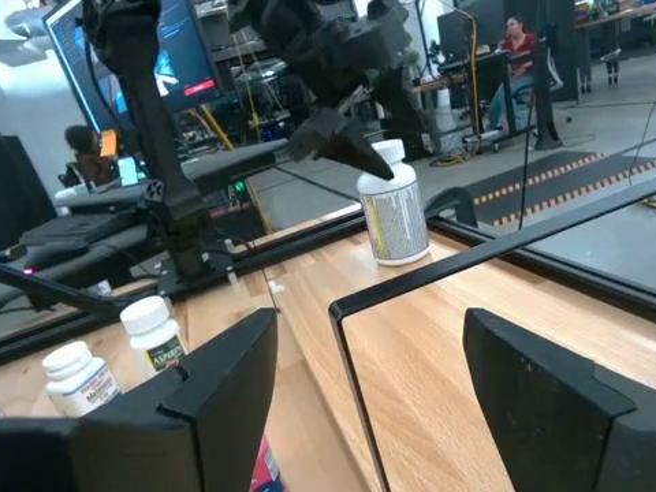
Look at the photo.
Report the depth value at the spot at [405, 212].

49.3 cm.

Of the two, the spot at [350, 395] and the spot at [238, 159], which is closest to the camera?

The spot at [350, 395].

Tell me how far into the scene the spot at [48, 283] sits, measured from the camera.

68.9 cm.

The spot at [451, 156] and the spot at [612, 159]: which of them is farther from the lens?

The spot at [451, 156].

